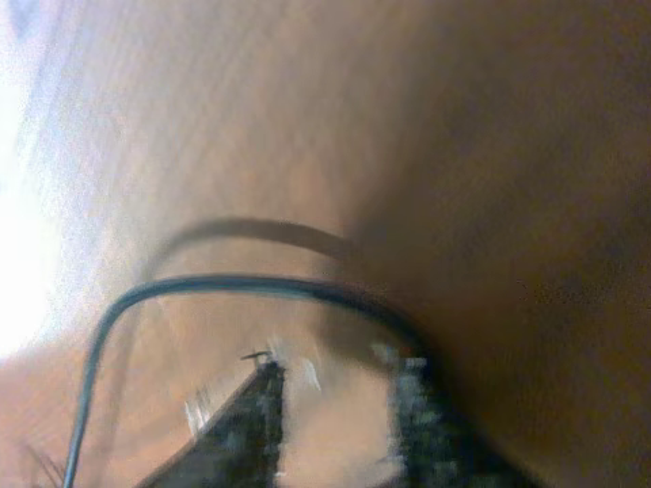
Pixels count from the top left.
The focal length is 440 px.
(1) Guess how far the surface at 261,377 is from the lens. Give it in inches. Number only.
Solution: 3.6
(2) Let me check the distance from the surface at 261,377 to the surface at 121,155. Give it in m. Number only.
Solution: 0.111
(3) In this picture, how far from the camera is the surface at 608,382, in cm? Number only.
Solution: 6.7
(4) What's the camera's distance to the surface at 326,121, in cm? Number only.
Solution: 9.5
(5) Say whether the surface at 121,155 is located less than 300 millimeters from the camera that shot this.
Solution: yes
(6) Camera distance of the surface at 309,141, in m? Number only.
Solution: 0.099
